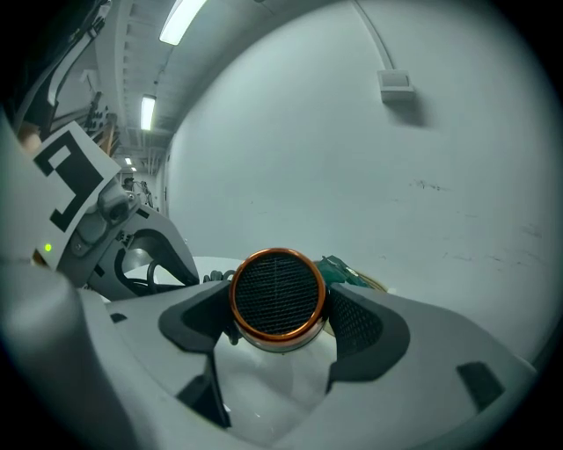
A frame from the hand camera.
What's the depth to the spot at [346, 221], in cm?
33 cm.
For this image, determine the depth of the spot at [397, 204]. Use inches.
10 in.
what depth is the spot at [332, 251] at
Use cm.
36 cm.
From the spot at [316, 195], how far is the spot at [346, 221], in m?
0.11 m.
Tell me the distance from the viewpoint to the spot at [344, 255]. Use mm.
340 mm.
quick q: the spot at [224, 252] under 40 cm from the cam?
No.
